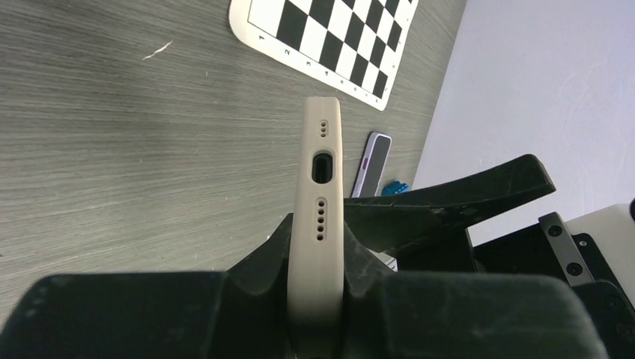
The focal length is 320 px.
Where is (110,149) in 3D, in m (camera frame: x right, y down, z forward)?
(-0.142, -0.021, 0.220)

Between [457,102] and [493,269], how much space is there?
2.209ft

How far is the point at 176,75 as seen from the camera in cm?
24.1

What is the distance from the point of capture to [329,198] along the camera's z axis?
0.095 m

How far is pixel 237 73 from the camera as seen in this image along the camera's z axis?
28.4cm

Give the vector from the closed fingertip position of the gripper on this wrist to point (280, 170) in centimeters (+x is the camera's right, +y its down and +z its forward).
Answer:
(-4.0, -3.0, 22.5)

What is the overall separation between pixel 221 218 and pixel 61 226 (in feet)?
0.441

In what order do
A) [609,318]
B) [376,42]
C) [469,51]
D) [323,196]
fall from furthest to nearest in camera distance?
[469,51]
[376,42]
[609,318]
[323,196]

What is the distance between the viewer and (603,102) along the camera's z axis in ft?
2.028

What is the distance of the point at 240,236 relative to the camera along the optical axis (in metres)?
0.355

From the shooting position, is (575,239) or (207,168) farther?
(207,168)

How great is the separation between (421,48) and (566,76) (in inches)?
12.57

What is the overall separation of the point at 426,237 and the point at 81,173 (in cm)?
22.2

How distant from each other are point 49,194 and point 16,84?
0.218ft

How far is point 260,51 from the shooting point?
29.7 centimetres

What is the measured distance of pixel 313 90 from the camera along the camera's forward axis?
1.238ft

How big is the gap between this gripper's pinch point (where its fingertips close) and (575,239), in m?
0.132

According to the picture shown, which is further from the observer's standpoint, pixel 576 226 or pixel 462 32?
pixel 462 32

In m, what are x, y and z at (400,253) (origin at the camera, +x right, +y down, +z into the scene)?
(0.051, 0.044, 0.196)

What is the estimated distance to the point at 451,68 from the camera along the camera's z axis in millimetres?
761

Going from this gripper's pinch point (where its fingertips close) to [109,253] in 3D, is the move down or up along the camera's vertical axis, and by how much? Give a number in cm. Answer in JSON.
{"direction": "down", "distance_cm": 3.7}

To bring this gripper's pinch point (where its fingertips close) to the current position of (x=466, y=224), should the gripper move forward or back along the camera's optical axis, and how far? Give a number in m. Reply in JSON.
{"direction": "forward", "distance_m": 0.022}

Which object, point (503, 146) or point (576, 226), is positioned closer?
point (576, 226)

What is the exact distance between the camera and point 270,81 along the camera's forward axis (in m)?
0.318

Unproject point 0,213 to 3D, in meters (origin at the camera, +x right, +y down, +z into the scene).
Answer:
(-0.182, 0.019, 0.184)

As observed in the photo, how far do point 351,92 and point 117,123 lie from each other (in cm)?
29.9

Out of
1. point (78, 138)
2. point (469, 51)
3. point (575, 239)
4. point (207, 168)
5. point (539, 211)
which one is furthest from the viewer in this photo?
point (469, 51)
